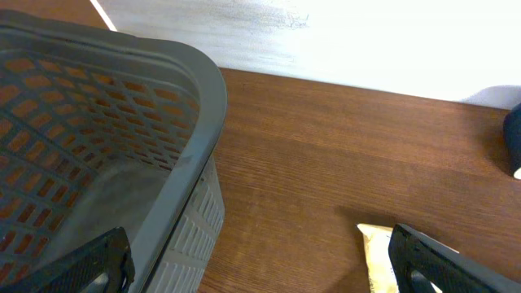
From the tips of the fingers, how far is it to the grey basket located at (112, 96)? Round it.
Around 27 cm.
